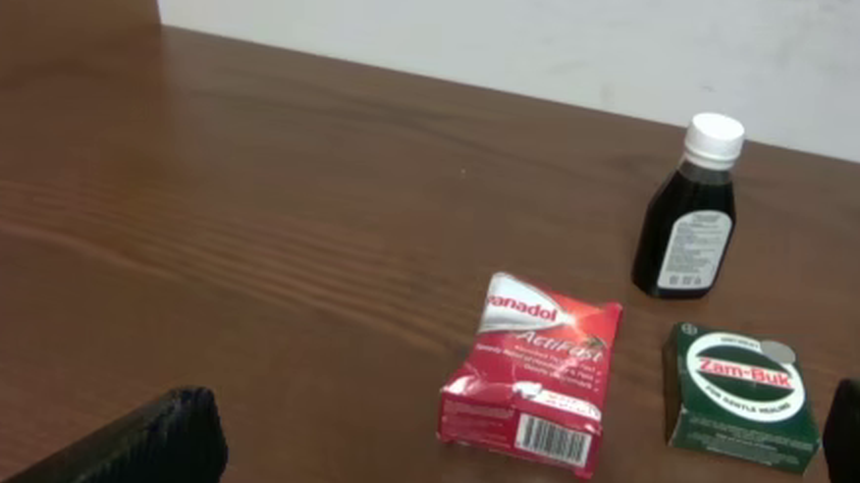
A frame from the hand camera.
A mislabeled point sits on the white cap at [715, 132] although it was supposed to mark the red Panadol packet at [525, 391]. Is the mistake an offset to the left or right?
Right.
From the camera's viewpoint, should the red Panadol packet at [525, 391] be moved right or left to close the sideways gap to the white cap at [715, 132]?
Right.
